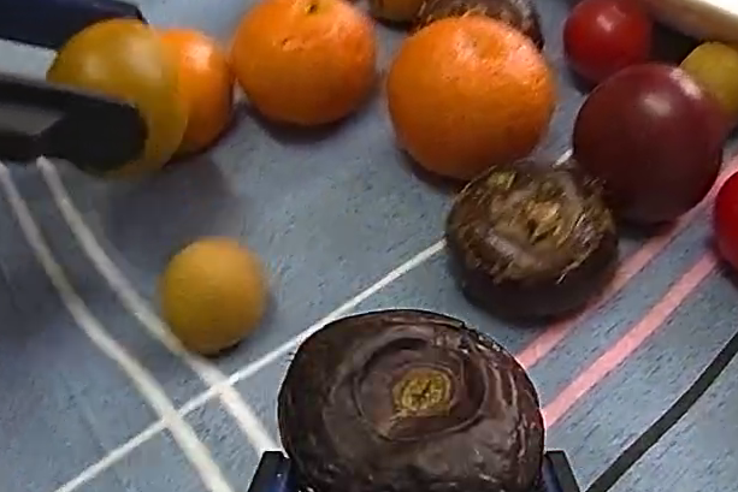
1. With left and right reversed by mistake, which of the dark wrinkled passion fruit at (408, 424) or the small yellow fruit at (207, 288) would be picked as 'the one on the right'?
the small yellow fruit
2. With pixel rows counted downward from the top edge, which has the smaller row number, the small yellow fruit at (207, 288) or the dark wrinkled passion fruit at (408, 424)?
the small yellow fruit
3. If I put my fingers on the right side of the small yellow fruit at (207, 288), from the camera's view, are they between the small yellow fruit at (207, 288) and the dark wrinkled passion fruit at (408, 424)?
yes
